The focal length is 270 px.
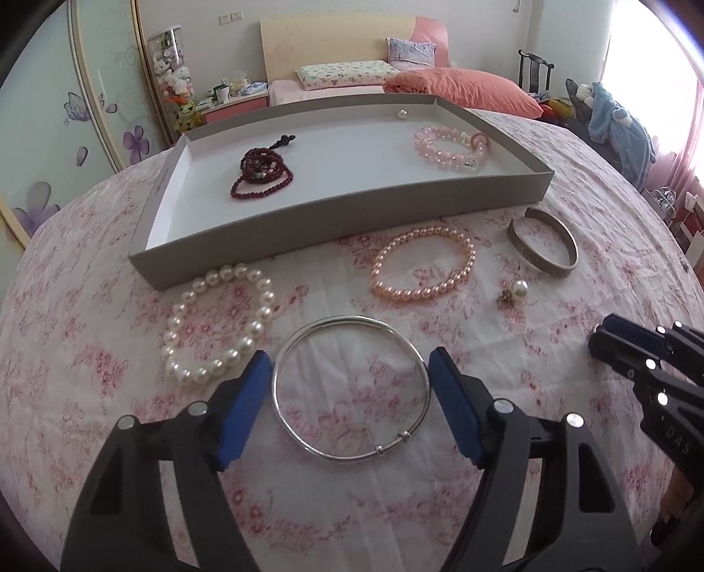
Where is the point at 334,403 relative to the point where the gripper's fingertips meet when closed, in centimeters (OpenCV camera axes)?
(-0.7, 1.6, -2.0)

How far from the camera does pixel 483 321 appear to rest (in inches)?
5.19

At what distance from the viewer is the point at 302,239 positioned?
0.505 feet

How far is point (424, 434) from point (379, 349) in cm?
4.5

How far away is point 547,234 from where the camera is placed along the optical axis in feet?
0.569

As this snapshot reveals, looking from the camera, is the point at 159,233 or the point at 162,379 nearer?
the point at 162,379

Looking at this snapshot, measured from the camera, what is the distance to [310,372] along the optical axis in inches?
4.69

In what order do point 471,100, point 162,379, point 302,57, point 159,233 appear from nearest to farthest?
point 162,379, point 159,233, point 471,100, point 302,57

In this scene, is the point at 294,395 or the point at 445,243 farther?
the point at 445,243

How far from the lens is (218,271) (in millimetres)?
149

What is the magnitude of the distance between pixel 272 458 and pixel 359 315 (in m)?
0.081

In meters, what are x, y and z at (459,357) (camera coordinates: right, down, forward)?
(0.053, 0.034, 0.121)

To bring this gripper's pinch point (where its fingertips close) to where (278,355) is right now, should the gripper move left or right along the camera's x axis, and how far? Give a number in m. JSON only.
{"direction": "left", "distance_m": 0.034}

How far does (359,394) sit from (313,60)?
215.7cm

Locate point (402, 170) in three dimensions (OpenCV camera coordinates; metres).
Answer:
(0.044, -0.099, 0.213)

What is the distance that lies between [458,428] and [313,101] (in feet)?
1.072

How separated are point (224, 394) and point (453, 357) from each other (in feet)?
0.332

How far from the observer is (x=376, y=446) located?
9.9cm

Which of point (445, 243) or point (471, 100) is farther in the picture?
point (471, 100)

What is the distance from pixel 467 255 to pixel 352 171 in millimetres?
117

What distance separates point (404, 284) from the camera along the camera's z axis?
0.146 meters

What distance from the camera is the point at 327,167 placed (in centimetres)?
21.5

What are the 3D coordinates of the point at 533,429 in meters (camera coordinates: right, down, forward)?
(0.056, 0.044, 0.061)

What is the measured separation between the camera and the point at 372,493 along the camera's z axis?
0.087 m

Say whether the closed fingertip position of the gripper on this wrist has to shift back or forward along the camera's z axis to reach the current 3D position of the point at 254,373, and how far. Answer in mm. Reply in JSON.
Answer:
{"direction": "back", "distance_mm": 36}

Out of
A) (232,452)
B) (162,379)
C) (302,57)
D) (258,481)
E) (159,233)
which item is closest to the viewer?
(232,452)

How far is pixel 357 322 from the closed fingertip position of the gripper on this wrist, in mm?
18
